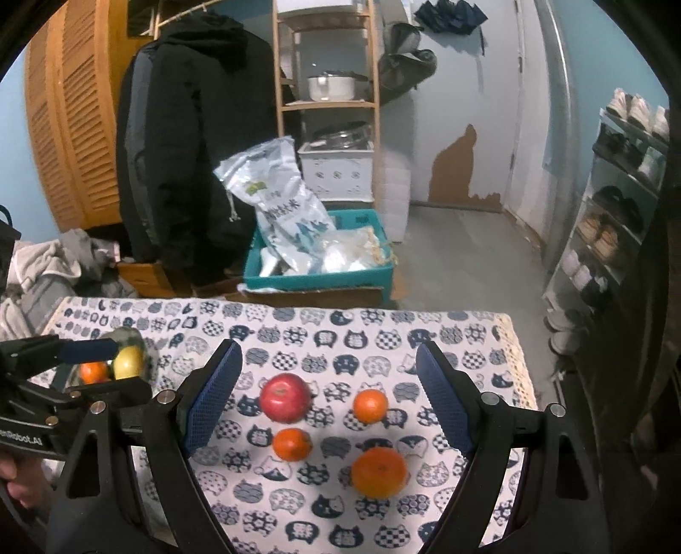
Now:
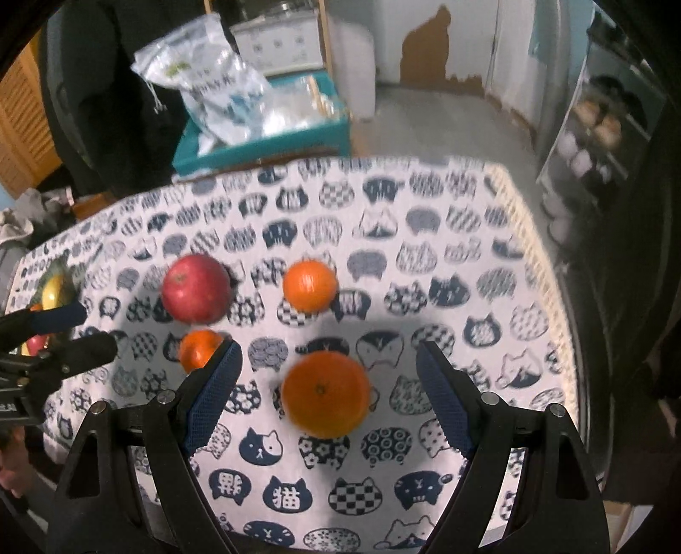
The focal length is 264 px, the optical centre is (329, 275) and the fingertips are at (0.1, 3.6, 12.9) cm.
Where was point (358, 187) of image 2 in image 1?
[404, 336]
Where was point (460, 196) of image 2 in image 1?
[474, 342]
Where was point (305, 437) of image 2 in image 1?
[360, 500]
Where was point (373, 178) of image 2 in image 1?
[415, 330]
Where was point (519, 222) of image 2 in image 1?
[513, 359]
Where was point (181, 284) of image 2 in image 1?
[280, 395]
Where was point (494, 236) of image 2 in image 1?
[494, 371]
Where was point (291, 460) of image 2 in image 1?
[349, 514]
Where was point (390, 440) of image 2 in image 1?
[416, 502]
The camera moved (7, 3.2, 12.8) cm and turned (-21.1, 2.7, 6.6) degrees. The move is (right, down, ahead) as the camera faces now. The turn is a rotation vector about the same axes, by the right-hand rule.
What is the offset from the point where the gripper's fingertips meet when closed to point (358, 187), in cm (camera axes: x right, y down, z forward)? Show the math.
Same point in image 1: (404, 336)
Lens distortion: too large to triangulate
Estimated depth: about 29.1 cm
Right of the camera: about 3.3 cm
Down from the camera: about -10.2 cm
From the fingertips = (right, down, depth) - fingertips = (3.3, -10.2, 29.1) - (0.1, 3.6, 12.9) = (3.2, -13.8, 16.2) cm
Between the fingers? no
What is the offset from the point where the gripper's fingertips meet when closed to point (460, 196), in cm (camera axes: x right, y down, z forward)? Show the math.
Same point in image 1: (474, 342)
Lens distortion: too large to triangulate
Estimated depth: about 27.5 cm
Right of the camera: about 15.6 cm
Down from the camera: about -9.4 cm
From the fingertips = (right, down, depth) - fingertips = (15.6, -9.4, 27.5) - (0.1, 3.6, 12.9) = (15.5, -13.0, 14.6) cm
Between the fingers? no
